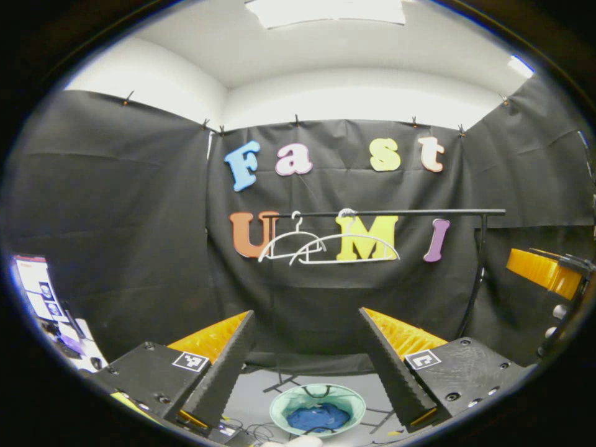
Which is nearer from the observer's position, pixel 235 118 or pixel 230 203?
pixel 230 203

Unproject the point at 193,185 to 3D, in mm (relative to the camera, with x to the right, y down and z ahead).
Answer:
(-627, -256, 1051)

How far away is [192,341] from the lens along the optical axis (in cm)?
8.7

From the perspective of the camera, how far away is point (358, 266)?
983 mm

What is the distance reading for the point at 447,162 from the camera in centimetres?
84.7

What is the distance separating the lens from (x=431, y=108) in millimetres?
1141

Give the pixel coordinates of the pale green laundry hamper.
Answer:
(283, 406)

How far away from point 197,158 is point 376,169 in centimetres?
108.3

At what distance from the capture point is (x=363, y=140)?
103.7 cm

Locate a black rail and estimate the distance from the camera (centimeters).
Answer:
(408, 212), 46.6 centimeters

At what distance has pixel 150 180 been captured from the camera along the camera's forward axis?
2.610 feet

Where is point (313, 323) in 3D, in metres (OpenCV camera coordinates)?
(0.082, 0.657, 1.017)

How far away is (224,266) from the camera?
1.134 metres

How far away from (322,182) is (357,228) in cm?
34.3

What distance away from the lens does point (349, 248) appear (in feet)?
3.272

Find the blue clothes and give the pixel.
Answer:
(318, 416)

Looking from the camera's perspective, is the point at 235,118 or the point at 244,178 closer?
the point at 244,178

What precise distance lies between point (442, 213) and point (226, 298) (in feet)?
4.049

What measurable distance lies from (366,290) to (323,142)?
0.997m
